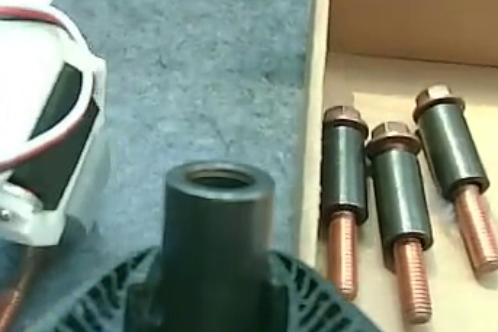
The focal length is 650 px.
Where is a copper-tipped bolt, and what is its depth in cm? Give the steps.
Position in the image: (456, 166)
Endpoints: (431, 85), (490, 271)
Size in the image = √((490 - 431)² + (271 - 85)²) = 195 px
Physical size ≈ 7.5 cm
Depth = focal length × physical size / size in the image = 650 × 7.5 / 195 = 25.0 cm
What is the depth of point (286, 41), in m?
0.30
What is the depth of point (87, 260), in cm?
22.9
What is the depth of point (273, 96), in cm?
28.0
